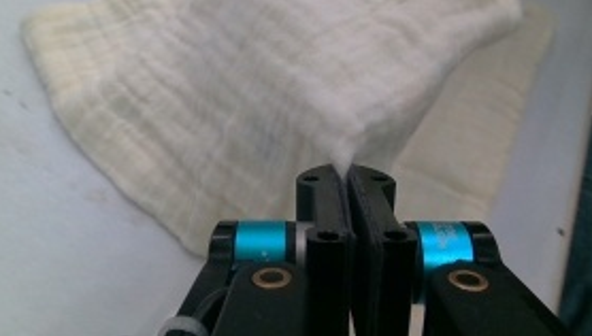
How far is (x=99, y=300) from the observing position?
14.1cm

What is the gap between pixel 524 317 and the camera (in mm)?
61

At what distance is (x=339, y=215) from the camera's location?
0.285 feet

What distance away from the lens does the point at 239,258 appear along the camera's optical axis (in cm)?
8.4

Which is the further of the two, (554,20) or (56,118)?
(554,20)

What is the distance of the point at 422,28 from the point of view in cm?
16.4

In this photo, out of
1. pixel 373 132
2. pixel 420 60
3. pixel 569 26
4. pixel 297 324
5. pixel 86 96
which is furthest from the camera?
pixel 569 26

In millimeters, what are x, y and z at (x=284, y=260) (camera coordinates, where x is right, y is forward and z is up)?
(-2, 83, -17)

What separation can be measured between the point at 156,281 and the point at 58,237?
0.119ft

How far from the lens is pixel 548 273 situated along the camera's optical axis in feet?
0.56

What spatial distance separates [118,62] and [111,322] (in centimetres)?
10.7

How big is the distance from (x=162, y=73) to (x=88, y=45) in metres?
0.04

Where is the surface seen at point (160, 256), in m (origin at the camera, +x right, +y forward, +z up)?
(-0.045, 0.152, -0.029)

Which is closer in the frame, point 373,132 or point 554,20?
point 373,132

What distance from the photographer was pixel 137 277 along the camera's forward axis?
147mm

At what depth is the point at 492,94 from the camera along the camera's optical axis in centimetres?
21.8

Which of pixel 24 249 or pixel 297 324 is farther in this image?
pixel 24 249

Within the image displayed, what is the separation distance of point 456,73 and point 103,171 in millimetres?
164

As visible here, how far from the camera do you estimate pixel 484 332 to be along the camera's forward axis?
59 mm

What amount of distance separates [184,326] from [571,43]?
0.859ft

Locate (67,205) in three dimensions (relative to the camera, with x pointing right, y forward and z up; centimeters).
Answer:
(-7.8, 15.7, -1.3)

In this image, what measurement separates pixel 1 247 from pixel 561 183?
213mm

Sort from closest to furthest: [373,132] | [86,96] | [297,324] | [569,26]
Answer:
1. [297,324]
2. [373,132]
3. [86,96]
4. [569,26]
